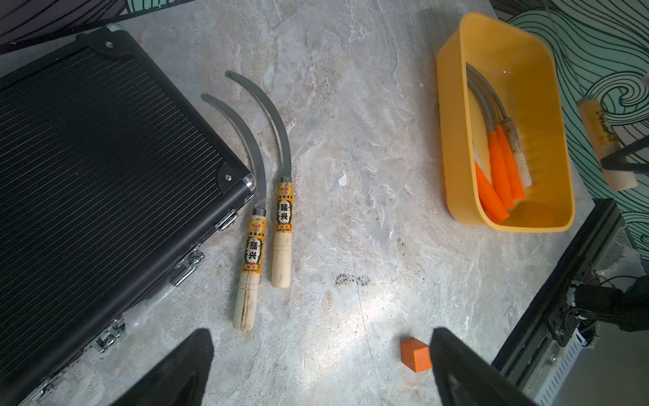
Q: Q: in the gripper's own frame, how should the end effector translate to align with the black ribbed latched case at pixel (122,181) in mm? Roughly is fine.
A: 184 mm left / 13 mm up
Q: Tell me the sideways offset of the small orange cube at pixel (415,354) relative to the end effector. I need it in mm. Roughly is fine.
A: 138 mm right
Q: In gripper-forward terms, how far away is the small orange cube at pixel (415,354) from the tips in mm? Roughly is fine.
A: about 140 mm
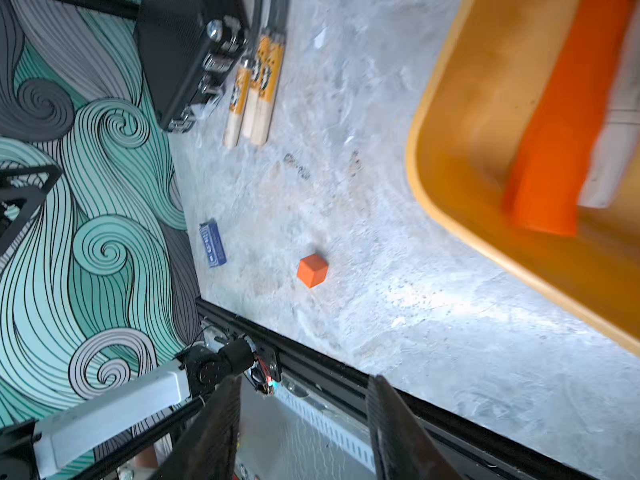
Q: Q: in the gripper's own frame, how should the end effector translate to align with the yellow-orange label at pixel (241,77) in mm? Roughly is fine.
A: 90 mm left / 108 mm up
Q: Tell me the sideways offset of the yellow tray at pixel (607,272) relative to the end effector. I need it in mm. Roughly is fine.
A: 197 mm right
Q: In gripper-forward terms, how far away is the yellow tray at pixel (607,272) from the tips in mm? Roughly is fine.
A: about 84 mm
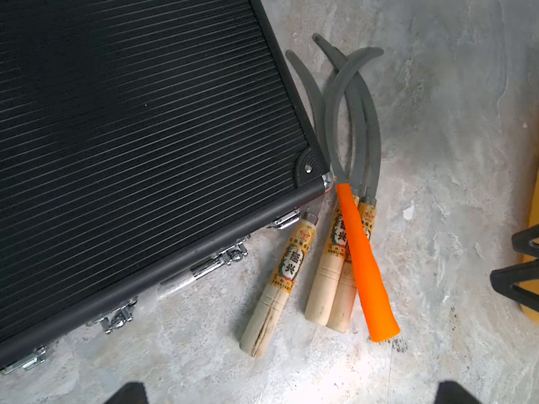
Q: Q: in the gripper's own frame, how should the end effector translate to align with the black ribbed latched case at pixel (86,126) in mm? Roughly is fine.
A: 133 mm left / 50 mm up
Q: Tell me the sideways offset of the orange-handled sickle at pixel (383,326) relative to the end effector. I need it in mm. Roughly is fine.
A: 88 mm right
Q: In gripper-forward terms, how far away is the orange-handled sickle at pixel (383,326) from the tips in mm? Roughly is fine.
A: about 147 mm
